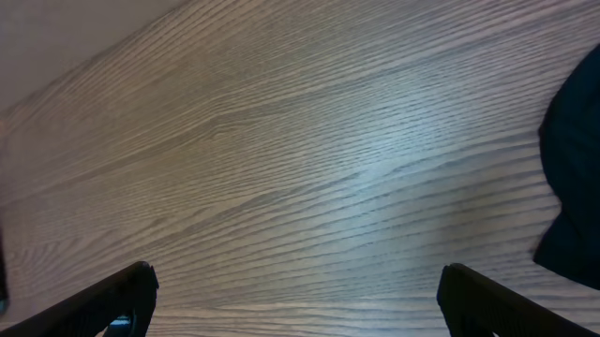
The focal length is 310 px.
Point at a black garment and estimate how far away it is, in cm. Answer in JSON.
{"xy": [567, 253], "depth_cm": 23.0}
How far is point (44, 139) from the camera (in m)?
0.50
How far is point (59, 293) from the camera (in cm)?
48.8
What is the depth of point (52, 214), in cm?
49.5
